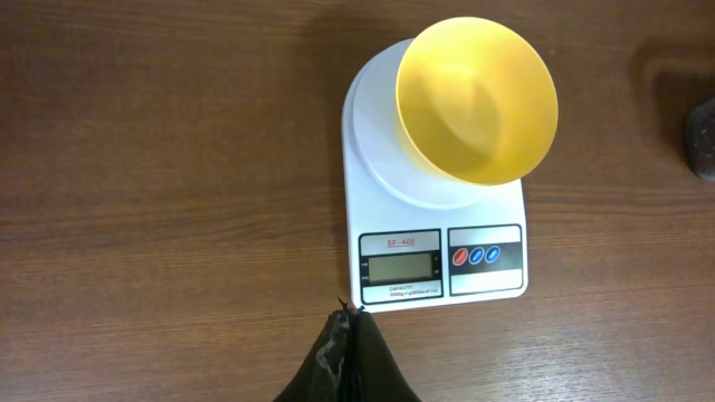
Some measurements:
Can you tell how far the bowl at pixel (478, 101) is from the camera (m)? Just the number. 0.292
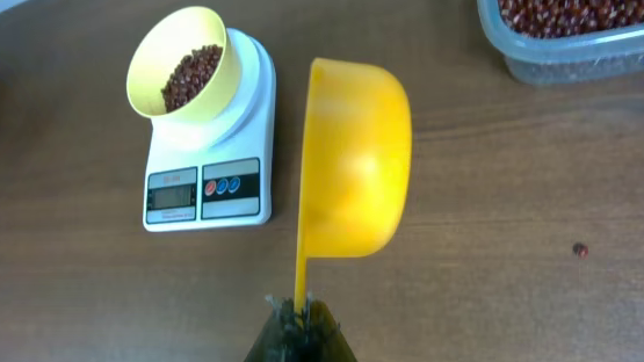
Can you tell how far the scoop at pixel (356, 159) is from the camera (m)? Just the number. 0.096
